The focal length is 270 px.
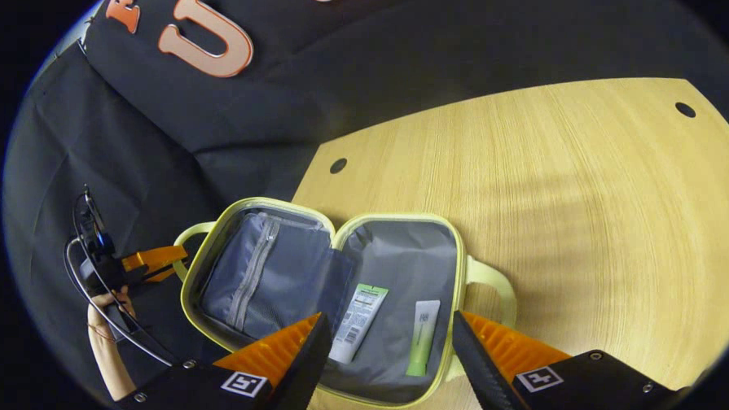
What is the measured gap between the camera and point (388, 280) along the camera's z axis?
393 mm

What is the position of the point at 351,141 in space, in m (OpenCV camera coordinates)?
(-0.039, -0.209, 0.739)

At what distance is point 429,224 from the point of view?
13.87 inches

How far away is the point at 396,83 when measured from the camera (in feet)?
1.68

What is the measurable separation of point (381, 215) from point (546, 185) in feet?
0.87

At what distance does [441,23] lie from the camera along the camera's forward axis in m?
0.34

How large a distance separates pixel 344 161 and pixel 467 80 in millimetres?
394

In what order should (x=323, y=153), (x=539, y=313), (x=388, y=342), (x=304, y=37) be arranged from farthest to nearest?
(x=323, y=153) → (x=304, y=37) → (x=388, y=342) → (x=539, y=313)

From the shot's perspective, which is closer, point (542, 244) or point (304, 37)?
point (542, 244)

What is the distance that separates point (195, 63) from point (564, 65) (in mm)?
831

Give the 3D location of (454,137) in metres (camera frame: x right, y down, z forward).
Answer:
(0.188, -0.161, 0.512)

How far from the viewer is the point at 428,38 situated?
1.251 ft

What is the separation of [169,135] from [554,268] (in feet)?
3.61

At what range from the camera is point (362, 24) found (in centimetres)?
37.0

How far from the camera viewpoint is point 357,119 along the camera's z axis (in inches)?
25.95

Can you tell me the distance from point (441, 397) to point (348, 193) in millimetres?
498

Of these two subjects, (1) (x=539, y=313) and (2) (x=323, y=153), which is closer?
(1) (x=539, y=313)

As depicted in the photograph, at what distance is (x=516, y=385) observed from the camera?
0.198ft

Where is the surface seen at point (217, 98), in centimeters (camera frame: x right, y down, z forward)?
(-40.2, -32.5, 57.7)

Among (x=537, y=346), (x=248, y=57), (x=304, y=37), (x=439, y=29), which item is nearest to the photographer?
(x=537, y=346)

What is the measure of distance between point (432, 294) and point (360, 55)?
0.50 meters

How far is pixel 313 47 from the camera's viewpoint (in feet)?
1.42

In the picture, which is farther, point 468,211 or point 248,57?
point 248,57
